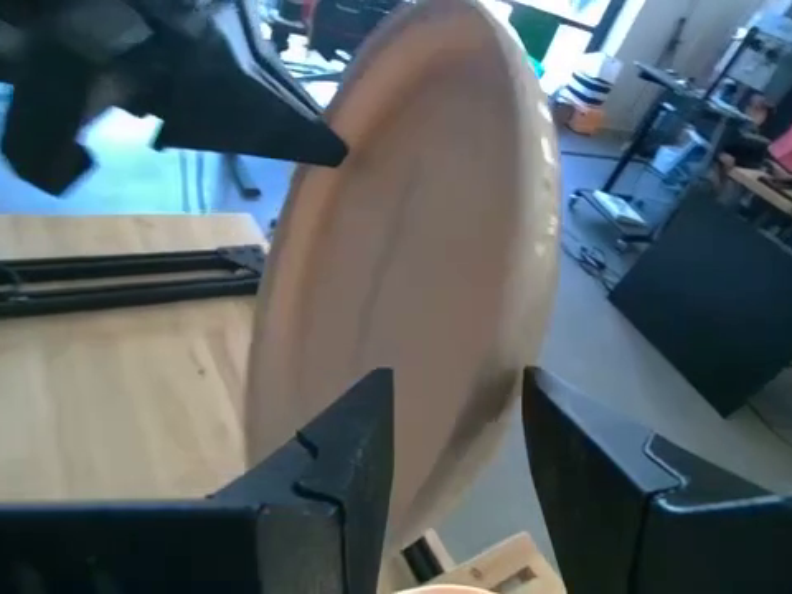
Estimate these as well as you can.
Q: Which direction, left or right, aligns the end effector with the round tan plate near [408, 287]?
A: Left.
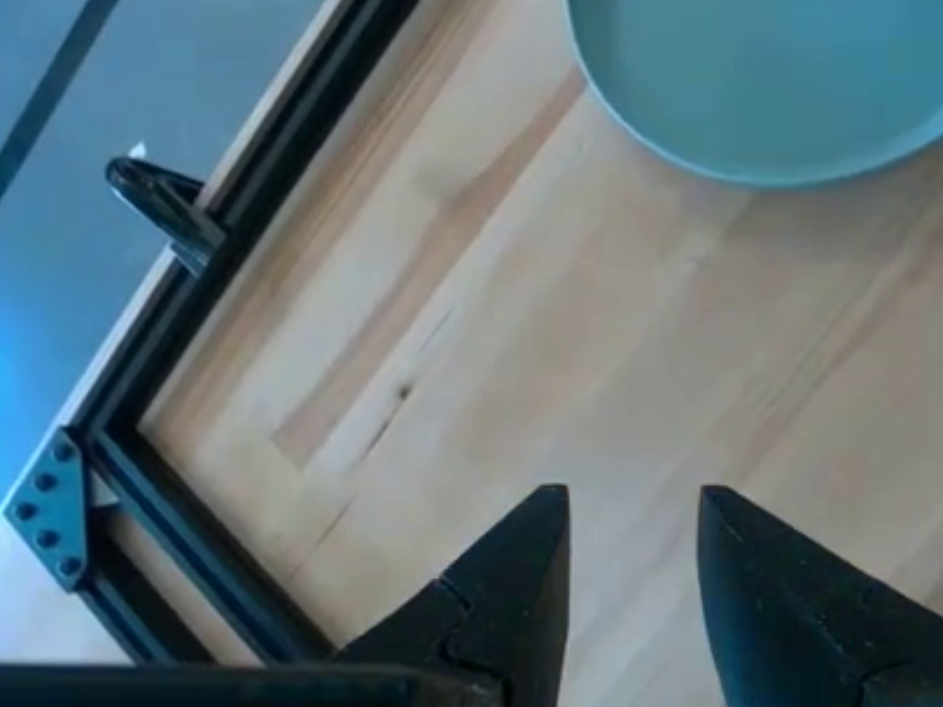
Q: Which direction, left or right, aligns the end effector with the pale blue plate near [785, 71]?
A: Right.
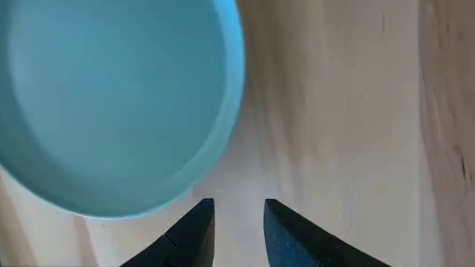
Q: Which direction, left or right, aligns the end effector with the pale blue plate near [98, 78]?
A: Left.
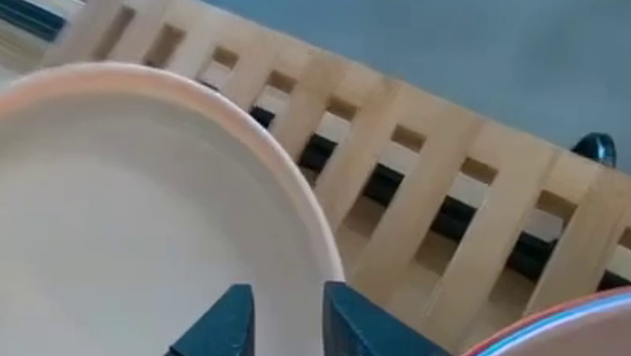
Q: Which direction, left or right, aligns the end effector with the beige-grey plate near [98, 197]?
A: Left.
